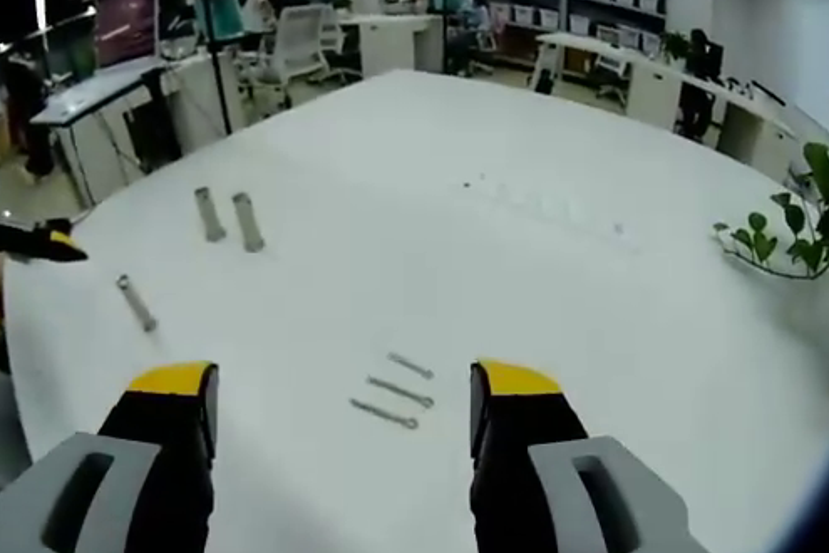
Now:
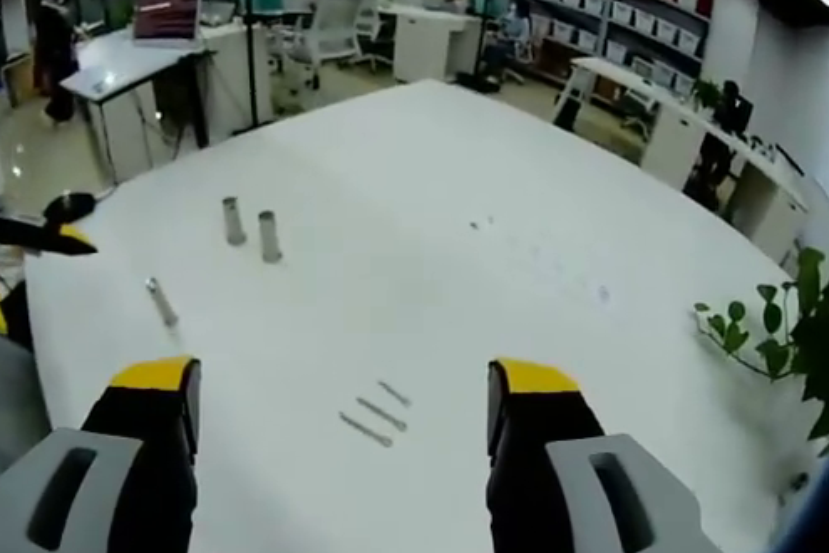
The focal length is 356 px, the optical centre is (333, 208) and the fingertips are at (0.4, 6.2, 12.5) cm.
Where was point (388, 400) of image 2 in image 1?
[405, 375]
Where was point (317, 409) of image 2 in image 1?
[323, 397]
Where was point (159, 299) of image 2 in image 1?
[134, 300]
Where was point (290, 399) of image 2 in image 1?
[290, 390]
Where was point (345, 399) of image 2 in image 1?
[355, 383]
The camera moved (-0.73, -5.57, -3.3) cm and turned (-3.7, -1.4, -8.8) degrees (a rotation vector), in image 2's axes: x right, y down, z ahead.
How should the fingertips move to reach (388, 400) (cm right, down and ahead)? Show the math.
Same point in image 1: (405, 375)
Lens distortion: too large to triangulate
Depth ~ 28.8 cm
Right of the camera ~ 5.0 cm
Down from the camera ~ 17.5 cm
Offset = (right, down, depth) - fingertips = (5.0, 17.5, 28.8) - (0.4, 6.2, 12.5) = (4.6, 11.3, 16.3) cm
Would closing now pinch that exact spot? no
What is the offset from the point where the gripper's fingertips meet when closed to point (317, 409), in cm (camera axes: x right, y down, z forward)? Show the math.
Same point in image 1: (323, 397)
Lens distortion: too large to triangulate
Depth ~ 28.0 cm
Right of the camera ~ -1.4 cm
Down from the camera ~ 17.9 cm
Offset = (right, down, depth) - fingertips = (-1.4, 17.9, 28.0) - (0.4, 6.2, 12.5) = (-1.8, 11.7, 15.5) cm
Would closing now pinch that exact spot? no
